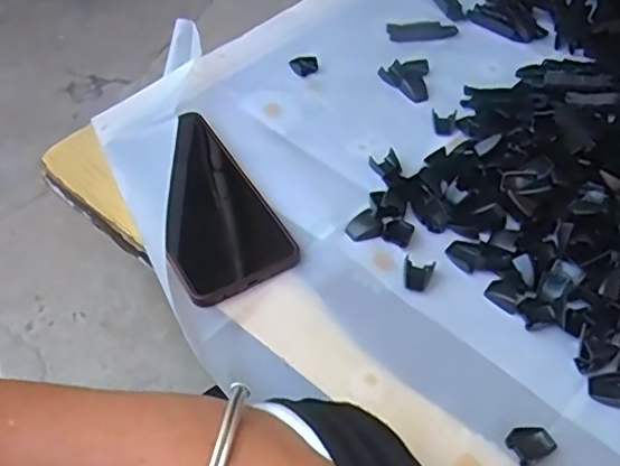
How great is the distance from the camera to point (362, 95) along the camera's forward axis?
0.552 m

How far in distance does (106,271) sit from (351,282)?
64.8 centimetres

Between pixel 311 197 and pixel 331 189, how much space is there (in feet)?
0.054

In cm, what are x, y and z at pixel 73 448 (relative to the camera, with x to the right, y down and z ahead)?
(-9.3, 8.5, 26.0)

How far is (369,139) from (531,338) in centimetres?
19.9

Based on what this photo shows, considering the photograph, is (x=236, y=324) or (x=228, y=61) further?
(x=228, y=61)

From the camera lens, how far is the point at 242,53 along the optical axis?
580 millimetres

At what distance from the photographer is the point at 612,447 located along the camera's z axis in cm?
35.6

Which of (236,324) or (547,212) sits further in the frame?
(547,212)

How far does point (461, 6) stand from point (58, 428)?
1.724 feet

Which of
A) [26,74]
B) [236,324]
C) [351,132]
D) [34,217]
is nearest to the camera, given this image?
[236,324]

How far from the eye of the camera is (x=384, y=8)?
0.625 m

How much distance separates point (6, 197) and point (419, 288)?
87.2cm

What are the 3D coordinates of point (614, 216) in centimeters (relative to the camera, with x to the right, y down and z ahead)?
(20.0, -1.1, 43.2)

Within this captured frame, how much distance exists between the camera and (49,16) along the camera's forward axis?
4.394 ft

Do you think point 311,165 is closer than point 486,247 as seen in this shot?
No

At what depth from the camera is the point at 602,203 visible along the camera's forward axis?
43.8 cm

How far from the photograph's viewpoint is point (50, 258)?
0.996 metres

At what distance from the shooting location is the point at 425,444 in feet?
1.177

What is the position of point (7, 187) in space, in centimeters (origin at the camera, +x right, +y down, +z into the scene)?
(-50.1, -7.5, 109.3)

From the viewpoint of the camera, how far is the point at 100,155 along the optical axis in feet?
1.636

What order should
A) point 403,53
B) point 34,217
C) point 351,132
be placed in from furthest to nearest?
point 34,217 > point 403,53 > point 351,132

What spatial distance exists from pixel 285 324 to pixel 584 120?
28.3cm
